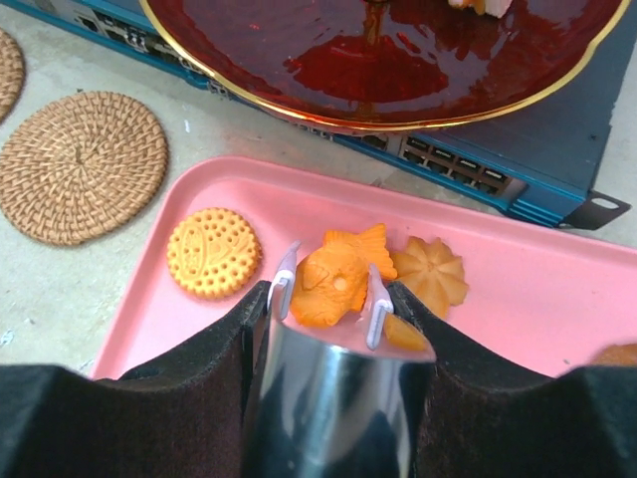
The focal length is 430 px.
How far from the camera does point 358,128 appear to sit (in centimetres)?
16.4

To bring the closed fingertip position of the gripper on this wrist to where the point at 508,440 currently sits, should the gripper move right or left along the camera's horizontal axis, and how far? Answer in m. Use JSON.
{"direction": "right", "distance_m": 0.018}

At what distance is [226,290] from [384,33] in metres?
0.156

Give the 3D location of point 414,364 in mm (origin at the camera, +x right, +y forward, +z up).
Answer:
(19, 85, -25)

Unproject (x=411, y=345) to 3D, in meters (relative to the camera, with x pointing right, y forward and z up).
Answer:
(0.020, 0.093, -0.023)

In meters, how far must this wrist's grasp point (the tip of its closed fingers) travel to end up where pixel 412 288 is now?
0.077

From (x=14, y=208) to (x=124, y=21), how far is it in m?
0.122

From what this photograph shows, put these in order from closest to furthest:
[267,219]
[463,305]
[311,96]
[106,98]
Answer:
[311,96] < [463,305] < [267,219] < [106,98]

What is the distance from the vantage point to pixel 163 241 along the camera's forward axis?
0.768ft

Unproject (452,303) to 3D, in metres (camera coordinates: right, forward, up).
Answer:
(0.068, 0.216, -0.033)

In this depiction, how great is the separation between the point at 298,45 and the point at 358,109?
5.4cm

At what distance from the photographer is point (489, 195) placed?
236 millimetres

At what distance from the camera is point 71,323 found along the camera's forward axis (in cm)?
22.8

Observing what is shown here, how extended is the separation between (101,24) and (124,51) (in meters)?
0.020

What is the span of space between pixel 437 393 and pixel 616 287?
19.9 centimetres

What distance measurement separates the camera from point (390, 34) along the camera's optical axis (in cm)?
22.7

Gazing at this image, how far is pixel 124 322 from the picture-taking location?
0.716ft

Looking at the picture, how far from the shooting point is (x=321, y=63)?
0.214 meters

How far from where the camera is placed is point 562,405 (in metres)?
0.038

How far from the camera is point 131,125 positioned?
0.261 meters

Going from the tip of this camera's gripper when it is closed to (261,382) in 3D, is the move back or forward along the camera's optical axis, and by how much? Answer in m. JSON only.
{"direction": "back", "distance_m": 0.055}

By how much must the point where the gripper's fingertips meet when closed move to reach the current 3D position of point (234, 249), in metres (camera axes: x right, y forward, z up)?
(-0.047, 0.075, 0.012)

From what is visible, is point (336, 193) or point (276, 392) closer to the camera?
point (276, 392)

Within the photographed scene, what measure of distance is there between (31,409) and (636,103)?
13.07 inches

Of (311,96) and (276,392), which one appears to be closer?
(276,392)

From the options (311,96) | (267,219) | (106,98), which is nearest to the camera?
(311,96)

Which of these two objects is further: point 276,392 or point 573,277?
point 573,277
